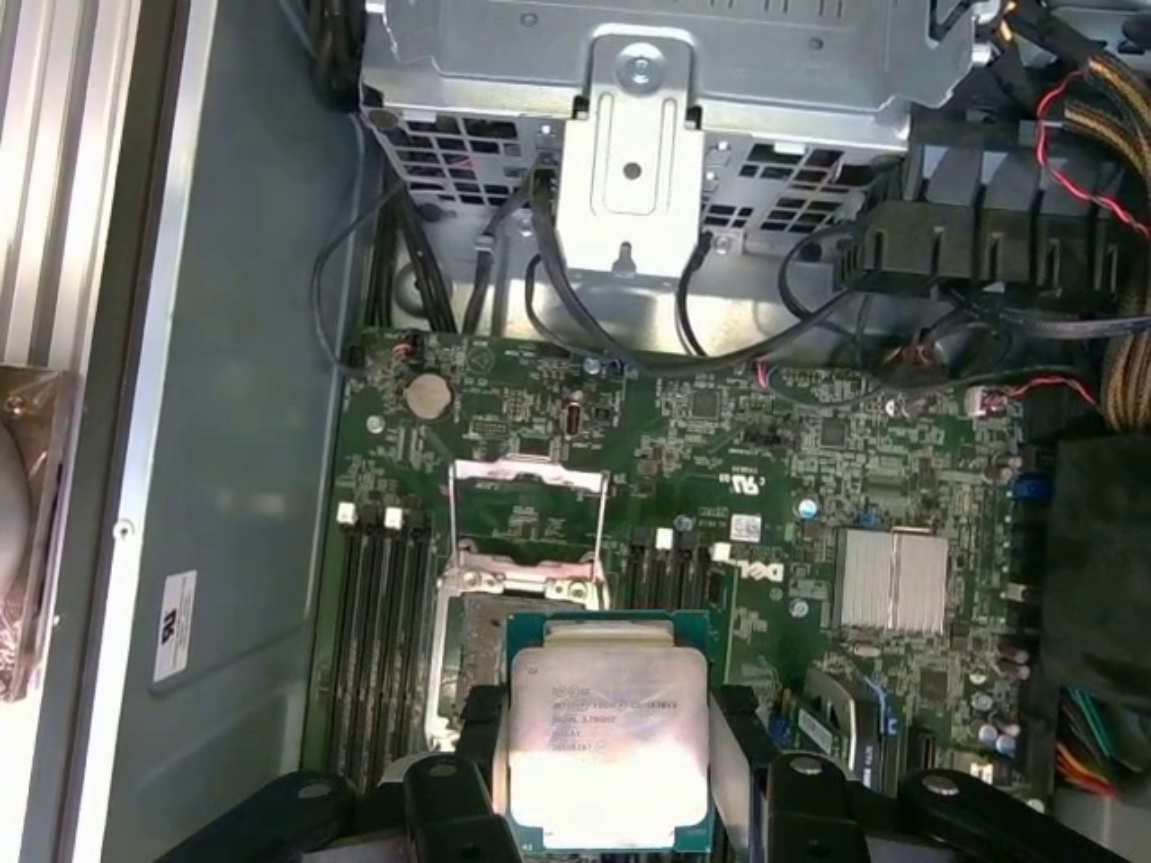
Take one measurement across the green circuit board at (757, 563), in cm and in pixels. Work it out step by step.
Actual size: about 30.1 cm
Edge pixels: (325, 553), (1007, 570)
Size in pixels = sqrt((1007 - 325)^2 + (570 - 553)^2) = 682 px
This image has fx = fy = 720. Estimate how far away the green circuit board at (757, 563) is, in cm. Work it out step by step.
Depth = focal length * actual size / size in pixels = 720 * 30.1 / 682 = 31.8 cm
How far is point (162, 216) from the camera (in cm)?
17.5
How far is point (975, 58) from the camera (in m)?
0.189
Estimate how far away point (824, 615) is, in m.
0.312
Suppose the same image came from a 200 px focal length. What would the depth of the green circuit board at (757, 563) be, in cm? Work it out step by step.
Depth = focal length * actual size / size in pixels = 200 * 30.1 / 682 = 8.8 cm
